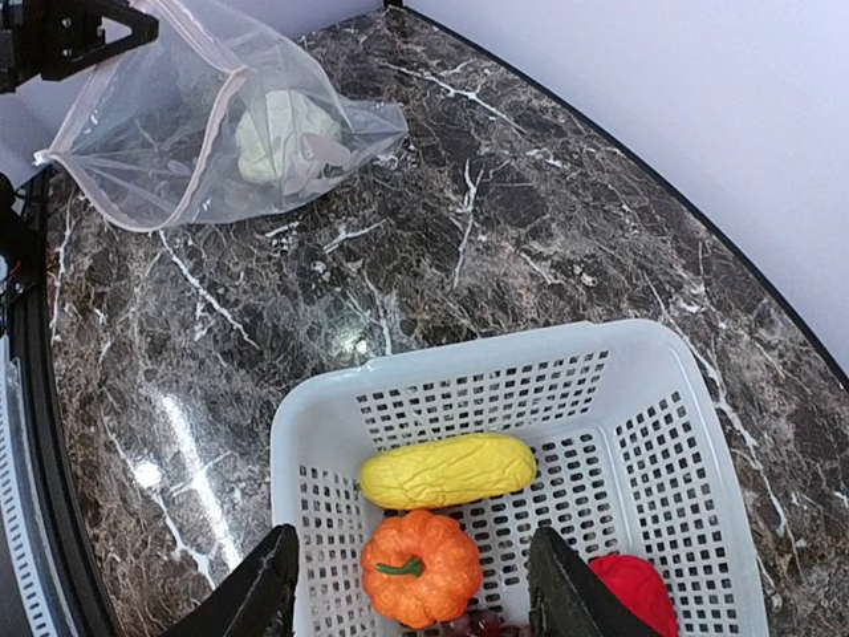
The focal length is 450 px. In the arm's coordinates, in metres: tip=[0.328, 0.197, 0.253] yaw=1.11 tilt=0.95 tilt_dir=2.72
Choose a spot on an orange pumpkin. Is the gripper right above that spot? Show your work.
Orange pumpkin: at (422, 573)
Spot straight below the gripper: (434, 548)
Gap right in the picture ≈ -0.008 m
Gap up in the picture ≈ -0.016 m
Picture right, in the arm's axes = (cos(yaw), sin(yaw)) = (cos(1.11), sin(1.11)) = (0.445, 0.896)
Picture up, in the arm's axes = (-sin(yaw), cos(yaw)) = (-0.896, 0.445)
Move = gap right × picture right + gap up × picture up = -0.008 × (0.445, 0.896) + (-0.016) × (-0.896, 0.445) = (0.011, -0.014) m
Goal = tip + move = (0.328, 0.197) + (0.011, -0.014) = (0.339, 0.183) m
Length of the move = √(0.011² + (-0.014)²) = 0.018 m
Lined up (within 0.02 m)? 0.018 < 0.02, so yes
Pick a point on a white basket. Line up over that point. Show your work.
White basket: at (608, 401)
Spot straight below the gripper: (434, 548)
Gap right in the picture ≈ 0.128 m
Gap up in the picture ≈ 0.095 m
Picture right, in the arm's axes = (cos(yaw), sin(yaw)) = (cos(1.11), sin(1.11)) = (0.445, 0.896)
Picture up, in the arm's axes = (-sin(yaw), cos(yaw)) = (-0.896, 0.445)
Move = gap right × picture right + gap up × picture up = 0.128 × (0.445, 0.896) + 0.095 × (-0.896, 0.445) = (-0.028, 0.157) m
Goal = tip + move = (0.328, 0.197) + (-0.028, 0.157) = (0.300, 0.354) m
Length of the move = √((-0.028)² + 0.157²) = 0.159 m
Lined up before moving (within 0.02 m)? 0.159 ≥ 0.02, so no
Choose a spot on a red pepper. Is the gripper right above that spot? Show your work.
Red pepper: at (632, 577)
Spot straight below the gripper: (434, 548)
Gap right in the picture ≈ 0.121 m
Gap up in the picture ≈ -0.030 m
Picture right, in the arm's axes = (cos(yaw), sin(yaw)) = (cos(1.11), sin(1.11)) = (0.445, 0.896)
Picture up, in the arm's axes = (-sin(yaw), cos(yaw)) = (-0.896, 0.445)
Move = gap right × picture right + gap up × picture up = 0.121 × (0.445, 0.896) + (-0.030) × (-0.896, 0.445) = (0.081, 0.095) m
Goal = tip + move = (0.328, 0.197) + (0.081, 0.095) = (0.409, 0.292) m
Length of the move = √(0.081² + 0.095²) = 0.125 m
Lined up (within 0.02 m)? 0.125 ≥ 0.02, so no
